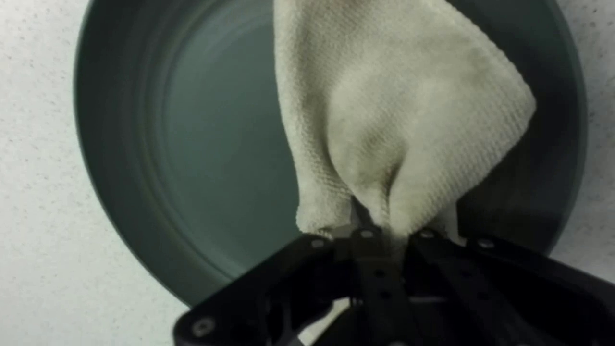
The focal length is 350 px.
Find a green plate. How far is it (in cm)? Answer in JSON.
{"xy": [186, 153], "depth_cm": 22.5}
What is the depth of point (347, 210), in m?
0.160
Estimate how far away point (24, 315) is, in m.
0.355
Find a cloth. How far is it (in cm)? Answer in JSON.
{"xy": [409, 104], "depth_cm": 15.0}
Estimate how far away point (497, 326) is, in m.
0.076
